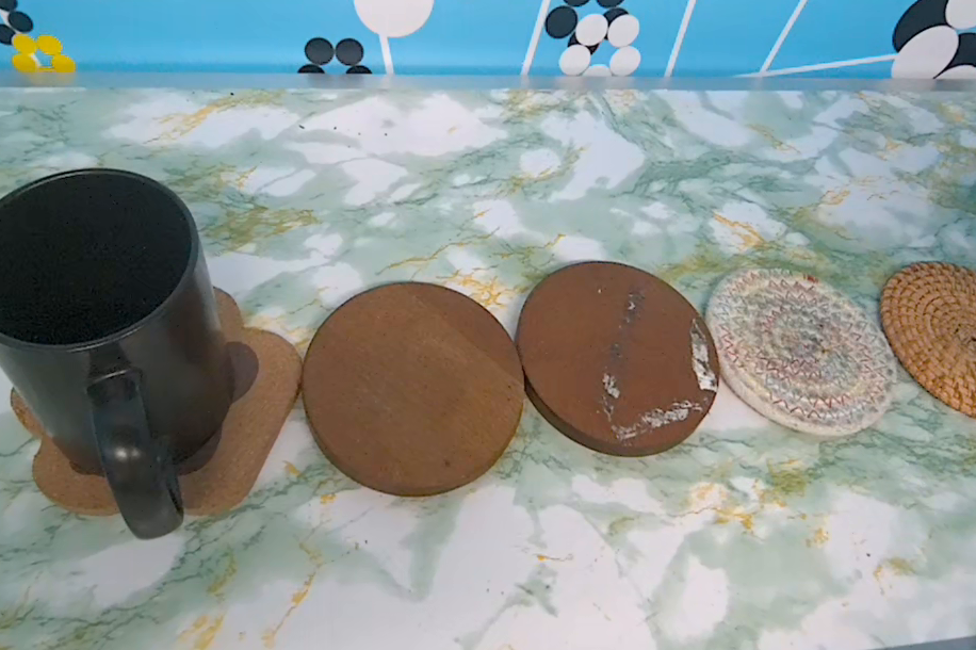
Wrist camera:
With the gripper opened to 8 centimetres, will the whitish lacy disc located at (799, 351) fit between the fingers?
Nope.
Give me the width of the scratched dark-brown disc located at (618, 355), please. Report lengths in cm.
10.3
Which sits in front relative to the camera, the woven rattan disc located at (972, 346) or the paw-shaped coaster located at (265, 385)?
paw-shaped coaster
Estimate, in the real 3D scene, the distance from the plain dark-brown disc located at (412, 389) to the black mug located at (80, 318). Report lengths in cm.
15.2
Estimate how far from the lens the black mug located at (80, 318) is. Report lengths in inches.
12.4
